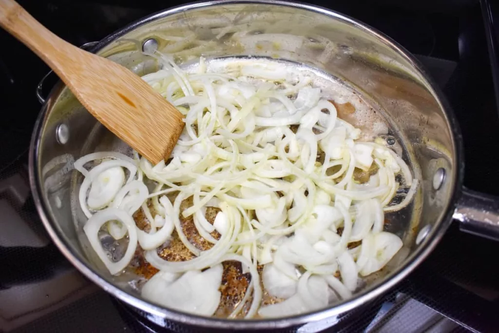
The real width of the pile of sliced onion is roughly 22 cm.
